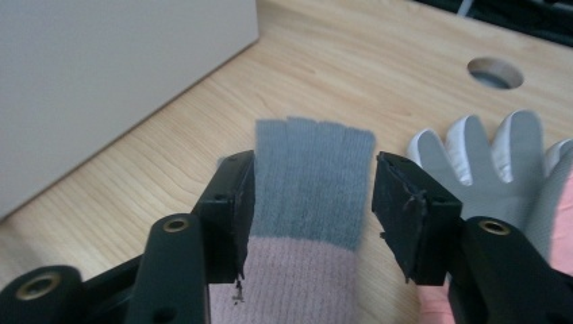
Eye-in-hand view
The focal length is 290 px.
If I drew a straight line from the bin wall at (x=114, y=74) to the knit glove at (x=311, y=178), how long would it be, in cm? Answer: 15.9 centimeters
If I drew a straight line from pixel (x=97, y=290) to pixel (x=269, y=139), how long would it be, in cm? Answer: 17.5 centimeters
If I drew a straight line from pixel (x=454, y=267) to pixel (x=203, y=99), how long would it be, in cm? Answer: 24.1 centimeters
If I drew a straight line from pixel (x=103, y=277) to pixel (x=557, y=232), how long would it be, in cm? Answer: 18.9 centimeters
distance from camera to the knit glove at (x=311, y=178), in cm? Answer: 20.4 centimeters
Which of the bin wall at (x=114, y=74) or pixel (x=97, y=290) is the shorter distance from the camera? Answer: pixel (x=97, y=290)
What is the depth value of pixel (x=454, y=267), in cm? Answer: 7.0 centimeters
